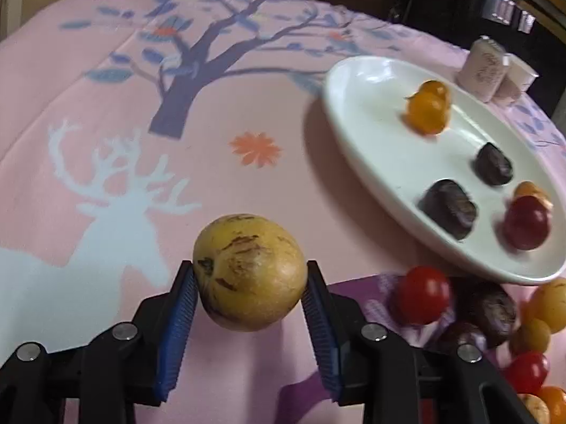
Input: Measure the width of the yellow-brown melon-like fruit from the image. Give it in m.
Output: 0.036
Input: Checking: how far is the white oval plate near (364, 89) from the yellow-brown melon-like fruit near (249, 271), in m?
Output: 0.237
